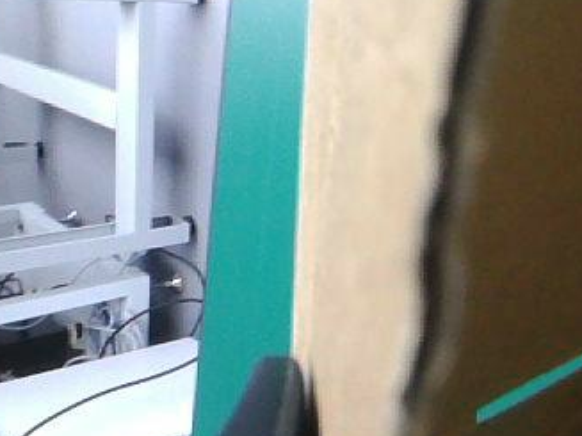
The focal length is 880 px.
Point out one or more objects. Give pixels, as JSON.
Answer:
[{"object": "box", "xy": [374, 72]}]

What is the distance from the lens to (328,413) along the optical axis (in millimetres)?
92

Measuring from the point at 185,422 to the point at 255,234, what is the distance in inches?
50.94

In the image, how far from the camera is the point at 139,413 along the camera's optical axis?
5.672 feet

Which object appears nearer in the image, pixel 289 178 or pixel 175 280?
pixel 289 178

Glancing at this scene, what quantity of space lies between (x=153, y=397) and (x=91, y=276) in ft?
2.04

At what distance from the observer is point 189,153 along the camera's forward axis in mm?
2181

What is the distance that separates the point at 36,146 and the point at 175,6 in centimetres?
102.6

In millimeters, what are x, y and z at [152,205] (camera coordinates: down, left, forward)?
(-34, 369, 2349)

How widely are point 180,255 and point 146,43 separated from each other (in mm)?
537

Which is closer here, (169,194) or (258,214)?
(258,214)

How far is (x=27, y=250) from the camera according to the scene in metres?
2.07

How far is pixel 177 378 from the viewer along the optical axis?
1.90 m

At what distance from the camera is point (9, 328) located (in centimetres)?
226.4

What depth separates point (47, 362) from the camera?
226.8 cm

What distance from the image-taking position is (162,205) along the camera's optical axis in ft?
7.57

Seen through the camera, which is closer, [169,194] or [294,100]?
[294,100]

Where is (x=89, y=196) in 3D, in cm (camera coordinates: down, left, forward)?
(-6.5, 60.4, 266.5)
